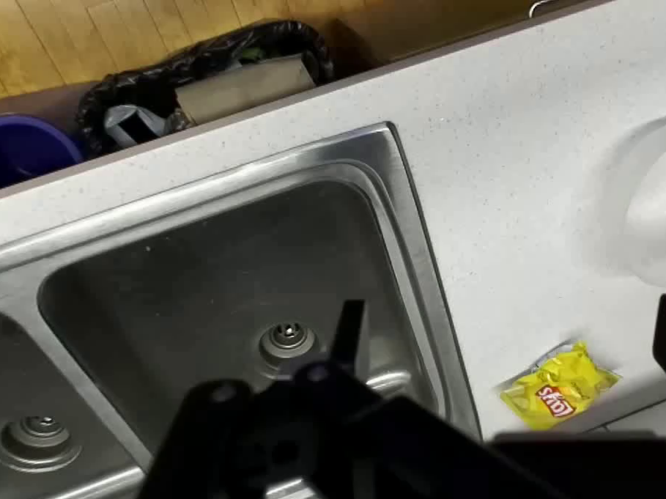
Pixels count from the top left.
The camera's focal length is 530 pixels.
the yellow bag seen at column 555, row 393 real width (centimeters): 8.8
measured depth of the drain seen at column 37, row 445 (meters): 0.789
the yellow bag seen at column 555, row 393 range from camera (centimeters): 73.3
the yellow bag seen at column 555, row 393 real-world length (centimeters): 13.0
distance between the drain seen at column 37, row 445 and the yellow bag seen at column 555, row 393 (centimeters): 75.6
